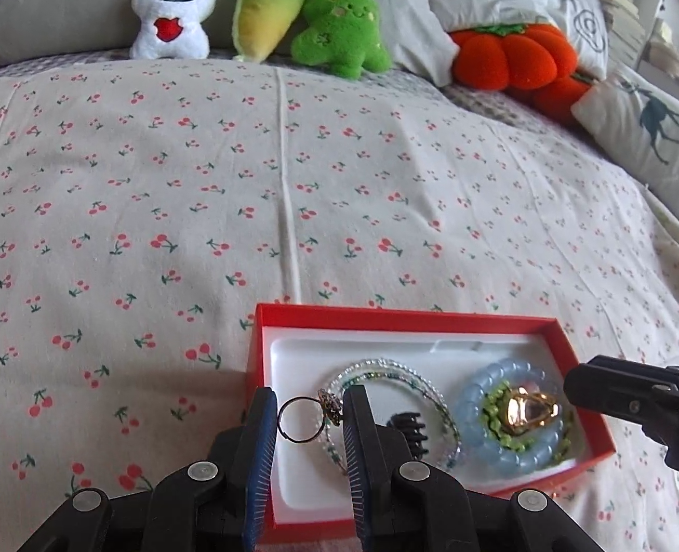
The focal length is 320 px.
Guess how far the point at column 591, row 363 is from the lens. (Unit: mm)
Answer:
Roughly 150 millimetres from the viewpoint.
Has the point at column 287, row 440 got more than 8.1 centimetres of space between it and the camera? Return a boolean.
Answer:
true
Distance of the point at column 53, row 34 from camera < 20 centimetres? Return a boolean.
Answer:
false
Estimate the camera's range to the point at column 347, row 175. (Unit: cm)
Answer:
I'd estimate 33.6 centimetres.
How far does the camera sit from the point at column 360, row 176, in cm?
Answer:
Its depth is about 33.9 centimetres.
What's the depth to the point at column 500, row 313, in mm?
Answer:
Looks like 273 millimetres.
